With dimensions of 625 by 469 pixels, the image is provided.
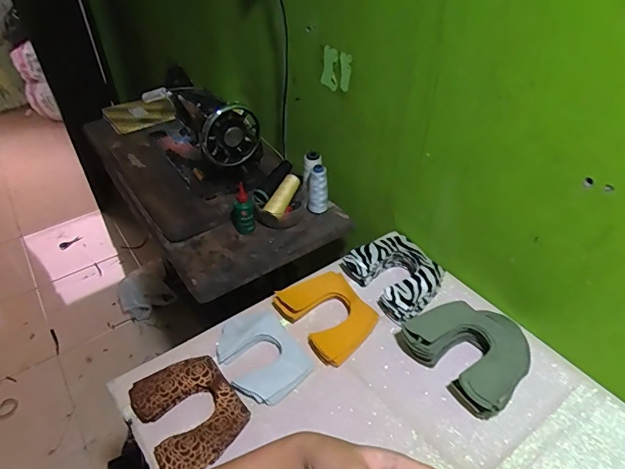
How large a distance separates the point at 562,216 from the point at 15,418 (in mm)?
1675

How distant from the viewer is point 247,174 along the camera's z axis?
1.03 m

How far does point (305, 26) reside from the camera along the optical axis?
0.94 metres

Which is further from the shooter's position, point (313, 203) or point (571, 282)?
point (313, 203)

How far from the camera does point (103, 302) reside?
1.75 m

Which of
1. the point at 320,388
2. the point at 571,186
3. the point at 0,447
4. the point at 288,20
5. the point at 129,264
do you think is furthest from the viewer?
the point at 129,264

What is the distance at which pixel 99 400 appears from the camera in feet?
4.70

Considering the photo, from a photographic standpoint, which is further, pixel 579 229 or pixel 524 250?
pixel 524 250

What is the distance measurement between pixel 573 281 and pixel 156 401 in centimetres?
63.3

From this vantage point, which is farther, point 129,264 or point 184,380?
point 129,264

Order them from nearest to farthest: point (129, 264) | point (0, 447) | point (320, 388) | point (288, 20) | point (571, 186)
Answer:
point (571, 186), point (320, 388), point (288, 20), point (0, 447), point (129, 264)

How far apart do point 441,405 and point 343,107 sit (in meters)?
0.62

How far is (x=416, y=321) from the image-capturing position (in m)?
0.71

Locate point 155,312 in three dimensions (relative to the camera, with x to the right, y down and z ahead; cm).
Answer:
(-62.1, 30.7, 168.0)

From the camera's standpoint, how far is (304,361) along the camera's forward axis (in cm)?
69.6

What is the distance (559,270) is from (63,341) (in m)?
1.68

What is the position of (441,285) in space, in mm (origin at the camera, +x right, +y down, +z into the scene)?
(237, 94, 815)

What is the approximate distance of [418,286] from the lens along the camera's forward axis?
773 mm

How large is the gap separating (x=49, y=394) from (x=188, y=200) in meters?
0.99

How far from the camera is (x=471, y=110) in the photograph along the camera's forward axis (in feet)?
2.25

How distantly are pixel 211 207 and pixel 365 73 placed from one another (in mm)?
436

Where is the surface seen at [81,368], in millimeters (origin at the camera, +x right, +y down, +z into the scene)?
(-842, 489, 1542)

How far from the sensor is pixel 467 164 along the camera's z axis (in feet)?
2.40
